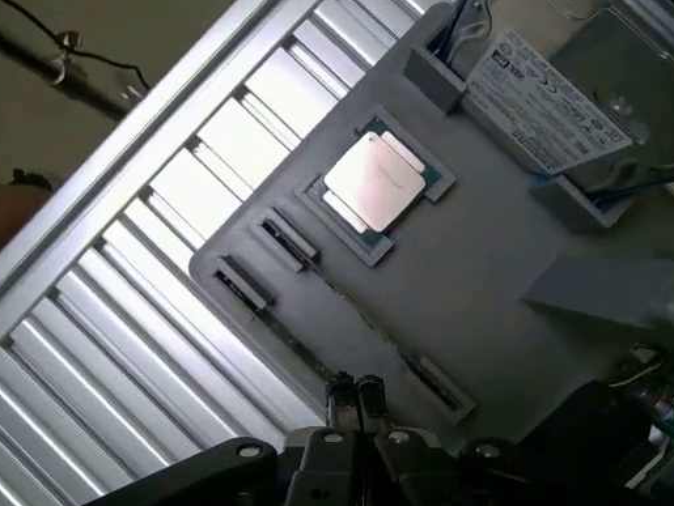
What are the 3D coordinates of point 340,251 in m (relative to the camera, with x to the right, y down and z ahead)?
(0.002, -0.001, 0.280)

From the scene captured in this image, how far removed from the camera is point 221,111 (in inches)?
11.40

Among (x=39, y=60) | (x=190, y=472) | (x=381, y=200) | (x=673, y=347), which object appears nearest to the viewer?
(x=190, y=472)

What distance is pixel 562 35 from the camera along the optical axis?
16.7 centimetres

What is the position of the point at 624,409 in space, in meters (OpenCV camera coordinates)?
(0.122, 0.067, 0.221)

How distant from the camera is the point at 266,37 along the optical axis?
291mm

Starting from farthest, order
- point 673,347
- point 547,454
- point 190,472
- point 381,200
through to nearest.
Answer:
1. point 381,200
2. point 547,454
3. point 673,347
4. point 190,472

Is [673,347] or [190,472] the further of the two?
[673,347]

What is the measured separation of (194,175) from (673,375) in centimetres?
25.3

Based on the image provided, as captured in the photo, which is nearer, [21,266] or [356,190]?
[356,190]

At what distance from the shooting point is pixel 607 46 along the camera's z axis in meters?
0.16

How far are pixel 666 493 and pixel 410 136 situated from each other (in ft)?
0.77

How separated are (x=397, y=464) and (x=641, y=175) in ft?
0.52

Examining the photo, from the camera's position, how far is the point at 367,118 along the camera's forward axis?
0.27 metres

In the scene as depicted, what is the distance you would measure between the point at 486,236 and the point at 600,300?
0.282 feet

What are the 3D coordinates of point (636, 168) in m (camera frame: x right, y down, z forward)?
(0.112, -0.032, 0.196)

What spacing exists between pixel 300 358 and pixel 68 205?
15.8cm

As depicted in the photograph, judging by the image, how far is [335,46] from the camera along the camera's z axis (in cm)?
29.0

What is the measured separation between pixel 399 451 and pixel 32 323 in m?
0.26

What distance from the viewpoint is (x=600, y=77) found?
0.555 feet

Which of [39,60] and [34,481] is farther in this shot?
[39,60]

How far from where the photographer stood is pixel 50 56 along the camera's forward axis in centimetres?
45.3

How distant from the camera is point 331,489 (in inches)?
3.42
